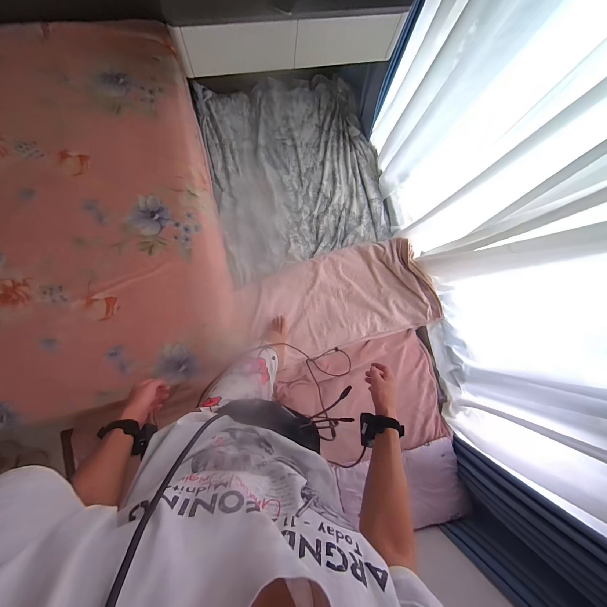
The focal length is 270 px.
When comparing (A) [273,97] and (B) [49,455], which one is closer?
(B) [49,455]

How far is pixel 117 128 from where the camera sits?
1.06 metres

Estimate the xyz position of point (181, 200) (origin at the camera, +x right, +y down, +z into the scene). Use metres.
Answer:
(-0.470, -0.394, 1.048)

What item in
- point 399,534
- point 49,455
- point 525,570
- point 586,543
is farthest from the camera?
point 49,455

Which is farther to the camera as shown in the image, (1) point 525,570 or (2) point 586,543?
(1) point 525,570

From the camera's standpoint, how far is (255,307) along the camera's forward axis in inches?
54.01

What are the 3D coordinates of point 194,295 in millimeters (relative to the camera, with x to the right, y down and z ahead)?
(-398, -30, 1000)

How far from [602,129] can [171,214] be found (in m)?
1.23

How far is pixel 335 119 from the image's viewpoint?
165.6cm

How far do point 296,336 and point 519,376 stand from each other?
1.04 meters

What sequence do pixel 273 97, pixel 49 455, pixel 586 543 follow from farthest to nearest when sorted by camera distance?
pixel 273 97, pixel 49 455, pixel 586 543

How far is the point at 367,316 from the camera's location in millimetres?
1472

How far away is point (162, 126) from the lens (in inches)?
42.44

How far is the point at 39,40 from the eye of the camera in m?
1.05

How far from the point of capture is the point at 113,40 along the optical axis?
109.8cm

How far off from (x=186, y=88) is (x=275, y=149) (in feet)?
1.72

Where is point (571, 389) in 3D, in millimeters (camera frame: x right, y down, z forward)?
(988, 318, 1007)

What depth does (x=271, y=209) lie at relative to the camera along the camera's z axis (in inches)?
59.07

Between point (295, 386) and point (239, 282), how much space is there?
0.60 meters

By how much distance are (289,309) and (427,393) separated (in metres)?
0.87

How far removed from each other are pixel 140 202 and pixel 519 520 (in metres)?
1.88

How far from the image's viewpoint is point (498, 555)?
1111 millimetres
